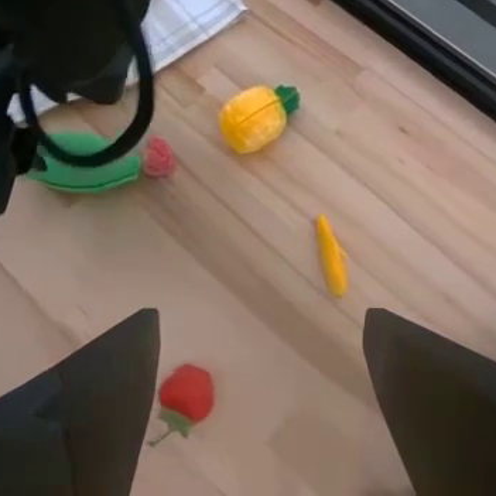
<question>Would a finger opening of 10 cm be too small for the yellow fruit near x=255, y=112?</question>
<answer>nope</answer>
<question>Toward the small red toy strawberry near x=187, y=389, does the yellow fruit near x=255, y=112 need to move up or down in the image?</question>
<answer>down</answer>
